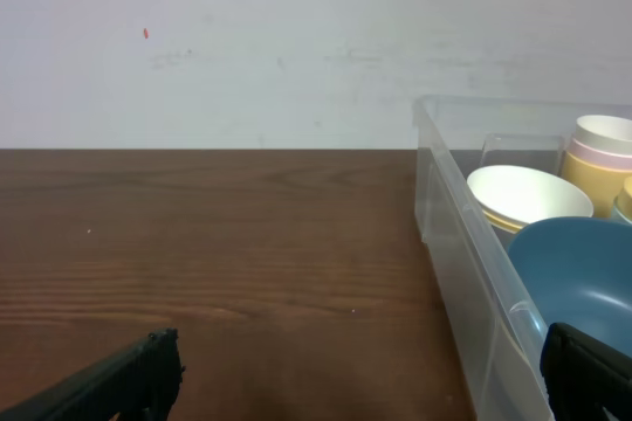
> To get my fingers lined up with the blue bowl located at (620, 281), which way and how far do I move sideways, in millimetres?
201 mm right
> To get my fingers lined up with the container located at (476, 132), which way and how far do I move sideways, in millimetres?
139 mm right
> To get my fingers lined up with the white bowl located at (615, 135), which way and how far do I move sideways, in millimetres?
273 mm right
> To get my fingers lined up with the yellow cup located at (599, 180), which way and how far do I move sideways, in millimetres?
246 mm right
